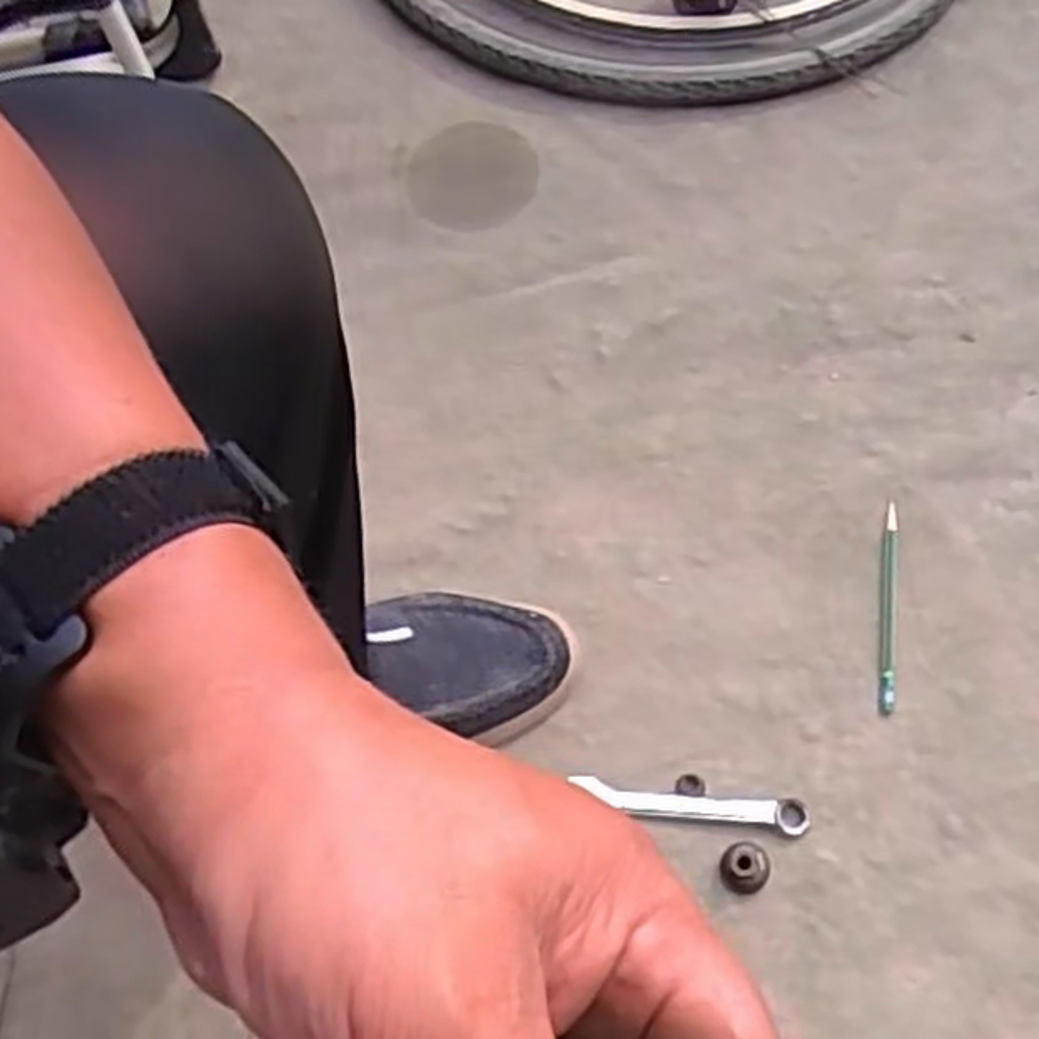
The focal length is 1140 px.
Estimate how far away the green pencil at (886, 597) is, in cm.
77.7
